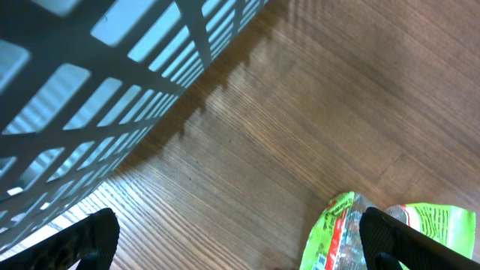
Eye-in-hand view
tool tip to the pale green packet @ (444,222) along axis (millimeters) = 126
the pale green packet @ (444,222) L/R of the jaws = right
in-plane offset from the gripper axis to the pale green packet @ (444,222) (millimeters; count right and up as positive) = 225, -131
